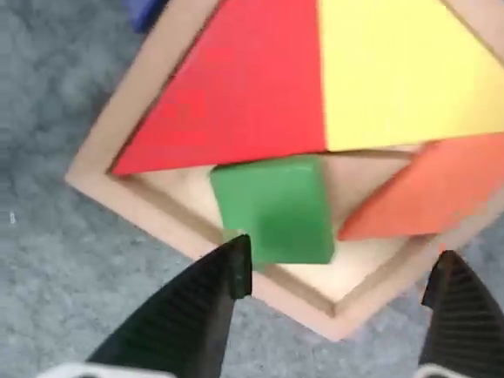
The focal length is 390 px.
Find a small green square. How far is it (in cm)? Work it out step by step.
Pixel: (274, 208)
Edges: (222, 222), (330, 206)
Size in the image = sqrt((330 - 222)^2 + (222 - 206)^2) = 109 px
True size: about 3.8 cm
Depth = focal length * true size / size in the image = 390 * 3.8 / 109 = 13.6 cm
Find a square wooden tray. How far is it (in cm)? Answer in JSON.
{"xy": [140, 206], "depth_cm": 13.9}
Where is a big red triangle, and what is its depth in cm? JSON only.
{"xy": [245, 92], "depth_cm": 11.8}
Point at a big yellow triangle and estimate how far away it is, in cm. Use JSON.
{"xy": [409, 75], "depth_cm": 11.5}
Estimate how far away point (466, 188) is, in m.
0.131
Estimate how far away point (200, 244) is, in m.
0.147
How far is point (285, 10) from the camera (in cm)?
10.8
